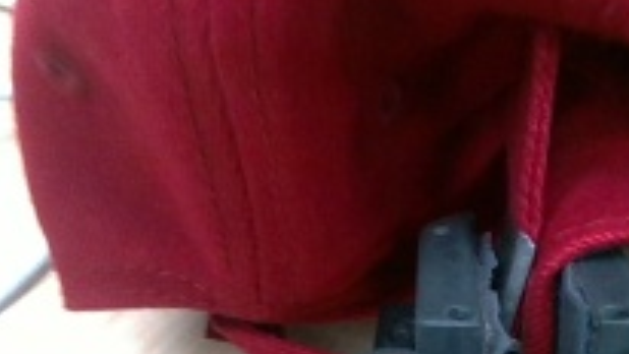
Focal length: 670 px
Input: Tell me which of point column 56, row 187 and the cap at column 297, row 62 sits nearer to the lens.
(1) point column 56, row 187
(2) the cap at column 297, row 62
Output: (2) the cap at column 297, row 62
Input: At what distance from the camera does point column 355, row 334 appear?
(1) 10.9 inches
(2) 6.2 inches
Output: (2) 6.2 inches
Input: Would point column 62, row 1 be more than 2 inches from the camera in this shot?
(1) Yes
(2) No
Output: (1) Yes
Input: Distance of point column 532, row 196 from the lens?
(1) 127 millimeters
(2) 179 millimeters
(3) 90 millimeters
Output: (3) 90 millimeters
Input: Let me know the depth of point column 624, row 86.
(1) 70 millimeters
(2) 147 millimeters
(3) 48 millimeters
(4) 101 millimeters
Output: (4) 101 millimeters
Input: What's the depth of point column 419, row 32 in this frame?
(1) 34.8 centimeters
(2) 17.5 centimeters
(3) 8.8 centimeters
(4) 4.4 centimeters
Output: (3) 8.8 centimeters
